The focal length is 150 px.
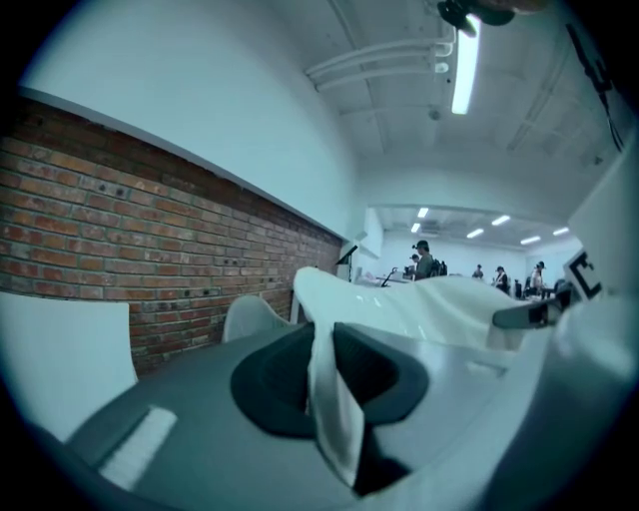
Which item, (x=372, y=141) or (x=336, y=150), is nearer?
(x=336, y=150)

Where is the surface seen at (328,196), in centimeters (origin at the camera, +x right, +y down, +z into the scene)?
(8.0, -62.2, 161.4)

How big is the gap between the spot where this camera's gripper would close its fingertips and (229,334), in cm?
74.6

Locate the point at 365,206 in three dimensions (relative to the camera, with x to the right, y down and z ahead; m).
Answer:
(0.752, -0.785, 2.457)

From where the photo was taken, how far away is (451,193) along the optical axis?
71.76 inches

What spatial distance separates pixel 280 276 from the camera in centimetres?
126.1

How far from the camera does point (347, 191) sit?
2134 millimetres

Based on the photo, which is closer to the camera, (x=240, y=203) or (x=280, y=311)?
(x=240, y=203)

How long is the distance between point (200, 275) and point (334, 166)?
68.48 inches

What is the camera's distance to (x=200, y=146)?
1.544 feet

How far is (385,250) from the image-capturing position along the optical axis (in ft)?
19.897

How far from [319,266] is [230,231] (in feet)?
4.127

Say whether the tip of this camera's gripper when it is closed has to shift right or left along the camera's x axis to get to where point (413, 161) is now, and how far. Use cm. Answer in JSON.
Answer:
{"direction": "right", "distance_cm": 158.1}

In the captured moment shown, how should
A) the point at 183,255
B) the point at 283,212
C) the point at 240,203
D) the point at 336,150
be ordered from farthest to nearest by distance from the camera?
the point at 336,150 → the point at 283,212 → the point at 240,203 → the point at 183,255

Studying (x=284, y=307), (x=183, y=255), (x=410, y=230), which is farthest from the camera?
(x=410, y=230)

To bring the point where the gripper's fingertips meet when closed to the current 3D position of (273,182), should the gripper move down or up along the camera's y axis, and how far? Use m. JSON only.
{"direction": "up", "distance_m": 0.504}

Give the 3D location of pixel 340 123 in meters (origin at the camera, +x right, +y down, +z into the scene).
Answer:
(0.266, -1.791, 1.709)

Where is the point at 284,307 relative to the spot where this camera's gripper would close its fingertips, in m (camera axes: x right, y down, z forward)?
(-0.361, 0.472, 1.231)

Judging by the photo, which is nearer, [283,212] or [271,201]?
[271,201]

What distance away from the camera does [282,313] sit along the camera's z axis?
1.319 m

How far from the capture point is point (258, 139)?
0.729 meters

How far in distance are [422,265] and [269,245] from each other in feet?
7.534

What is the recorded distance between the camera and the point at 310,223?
5.211 feet

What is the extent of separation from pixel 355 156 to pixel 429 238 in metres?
4.919

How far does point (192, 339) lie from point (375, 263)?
19.602ft

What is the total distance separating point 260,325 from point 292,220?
0.894 meters

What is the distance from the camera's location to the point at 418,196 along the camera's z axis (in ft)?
6.788
